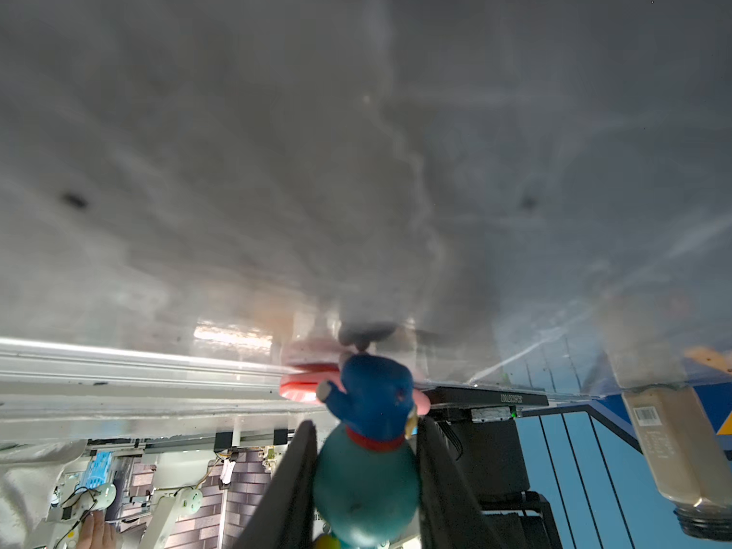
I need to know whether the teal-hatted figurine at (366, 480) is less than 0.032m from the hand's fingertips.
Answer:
yes
